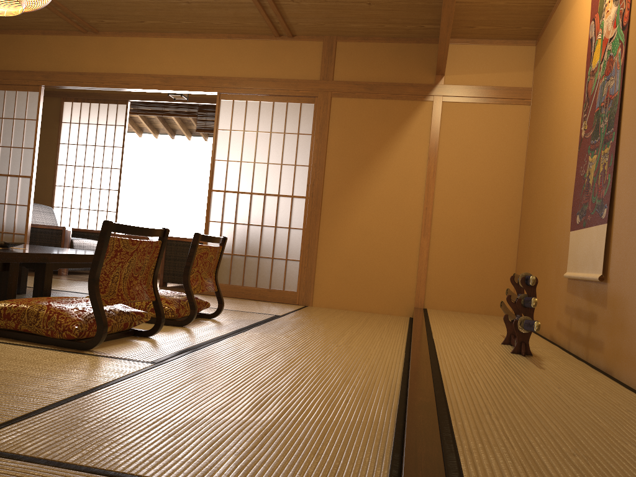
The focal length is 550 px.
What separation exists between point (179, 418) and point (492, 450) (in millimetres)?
826

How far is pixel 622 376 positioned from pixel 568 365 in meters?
0.29

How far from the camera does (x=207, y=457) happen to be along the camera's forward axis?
4.16 ft

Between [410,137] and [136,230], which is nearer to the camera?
[136,230]

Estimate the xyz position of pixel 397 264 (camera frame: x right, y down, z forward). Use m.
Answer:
(0.71, 0.13, 4.94)

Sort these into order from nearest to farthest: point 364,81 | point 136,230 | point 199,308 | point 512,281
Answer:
point 136,230, point 512,281, point 199,308, point 364,81

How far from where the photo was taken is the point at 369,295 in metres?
4.97

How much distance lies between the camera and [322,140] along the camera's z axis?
507 centimetres

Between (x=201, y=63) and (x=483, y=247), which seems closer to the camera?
(x=483, y=247)

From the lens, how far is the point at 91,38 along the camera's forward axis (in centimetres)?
553

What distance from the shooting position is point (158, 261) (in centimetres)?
270

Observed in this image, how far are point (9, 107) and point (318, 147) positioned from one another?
6.52m

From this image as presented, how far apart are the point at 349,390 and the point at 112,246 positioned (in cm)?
116

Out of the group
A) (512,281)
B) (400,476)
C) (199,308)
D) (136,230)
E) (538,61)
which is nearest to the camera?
(400,476)

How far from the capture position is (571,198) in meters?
3.18

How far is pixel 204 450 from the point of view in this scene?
1298 millimetres

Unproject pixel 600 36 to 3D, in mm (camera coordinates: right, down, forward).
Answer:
(1480, -1114, 2887)

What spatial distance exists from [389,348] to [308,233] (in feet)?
7.19

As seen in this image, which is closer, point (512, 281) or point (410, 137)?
point (512, 281)

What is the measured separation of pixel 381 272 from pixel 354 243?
354 millimetres

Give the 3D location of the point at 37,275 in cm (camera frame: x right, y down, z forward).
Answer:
(-159, 15, 313)

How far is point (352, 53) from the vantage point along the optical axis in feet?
16.6

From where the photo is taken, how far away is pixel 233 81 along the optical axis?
17.2 ft
